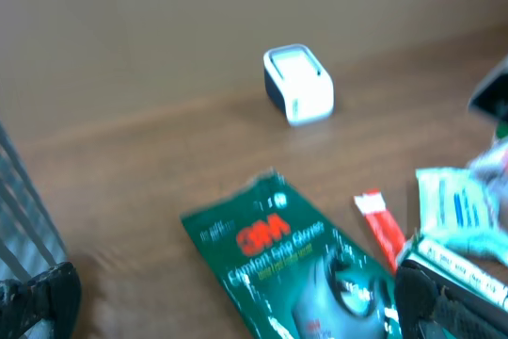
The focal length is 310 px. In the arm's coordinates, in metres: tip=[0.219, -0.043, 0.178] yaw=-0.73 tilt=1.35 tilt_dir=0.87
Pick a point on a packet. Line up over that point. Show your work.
Packet: pixel (308, 287)
Spot straight below the gripper: below the image
Error right in the image ≈ 0.044 m
Error up in the image ≈ 0.095 m
Image right, in the arm's axes = (cos(yaw), sin(yaw)) = (cos(-0.73), sin(-0.73)) = (0.745, -0.667)
Image up, in the arm's axes = (-sin(yaw), cos(yaw)) = (0.667, 0.745)
Move = error right × image right + error up × image up = 0.044 × (0.745, -0.667) + 0.095 × (0.667, 0.745) = (0.096, 0.041) m
Goal = tip + move = (0.219, -0.043) + (0.096, 0.041) = (0.315, -0.002) m
Distance to move = √(0.096² + 0.041²) = 0.104 m
Lined up before moving (within 0.02 m)? 0.104 ≥ 0.02, so no
